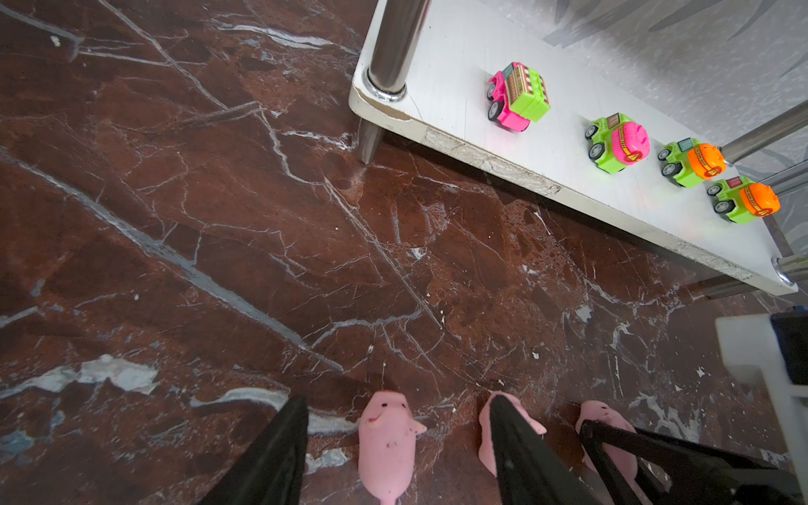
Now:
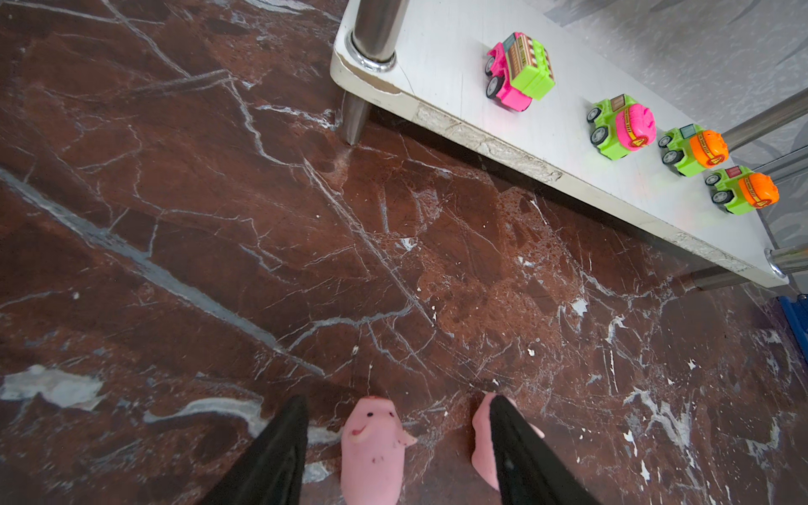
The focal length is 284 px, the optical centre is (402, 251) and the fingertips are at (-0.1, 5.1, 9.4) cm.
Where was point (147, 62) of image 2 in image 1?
[192, 97]
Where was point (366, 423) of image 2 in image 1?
[381, 412]
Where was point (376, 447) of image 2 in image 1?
[390, 433]
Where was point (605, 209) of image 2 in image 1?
[604, 219]
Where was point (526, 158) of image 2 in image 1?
[526, 174]
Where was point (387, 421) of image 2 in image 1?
[400, 411]
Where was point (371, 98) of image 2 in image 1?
[384, 124]
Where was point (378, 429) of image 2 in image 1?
[391, 417]
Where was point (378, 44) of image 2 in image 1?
[391, 78]
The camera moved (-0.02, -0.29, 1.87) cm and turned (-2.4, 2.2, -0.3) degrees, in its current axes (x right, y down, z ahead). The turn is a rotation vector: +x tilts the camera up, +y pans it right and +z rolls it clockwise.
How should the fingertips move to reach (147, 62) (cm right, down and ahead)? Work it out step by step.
Same point in image 1: (192, 97)
Lens distortion: small
With the camera's turn undone = (192, 97) rotated by (2.4, -2.2, 0.3) degrees = (170, 75)
Shift in x = 170 − 147 = 23 px
Pixels from centre = 170 − 402 = -232 px
Depth = (focal length × move right − pixels from centre × move ahead) ÷ shift = (284 × (-0.02) − (-232) × 1.87) ÷ 23 = (-5.68 − (-433.84)) ÷ 23 = 428.16 ÷ 23 = 18.6 cm
Right of the camera ≈ -16.8 cm
Down from the camera ≈ -11.6 cm
Offset = (right, down, depth) − fingertips = (-16.8, -11.6, 18.6) − (-0.1, 5.1, 9.4) = (-16.7, -16.7, 9.2) cm
Would closing now pinch that exact spot? no
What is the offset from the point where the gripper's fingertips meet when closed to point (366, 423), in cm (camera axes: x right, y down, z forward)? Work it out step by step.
Same point in image 1: (381, 412)
Lens distortion: small
With the camera's turn undone = (381, 412) rotated by (2.4, -2.2, 0.3) degrees = (370, 397)
Shift in y = 397 − 423 = -26 px
Pixels from centre = 397 − 251 = 146 px
Depth = (focal length × move down − pixels from centre × move ahead) ÷ shift = (284 × (-0.29) − 146 × 1.87) ÷ (-26) = (-82.36 − 273.02) ÷ (-26) = -355.38 ÷ (-26) = 13.7 cm
Right of the camera ≈ -1.8 cm
Down from the camera ≈ 7.8 cm
Offset = (right, down, depth) − fingertips = (-1.8, 7.8, 13.7) − (-0.1, 5.1, 9.4) = (-1.7, 2.7, 4.3) cm
Would closing now pinch that exact spot? no
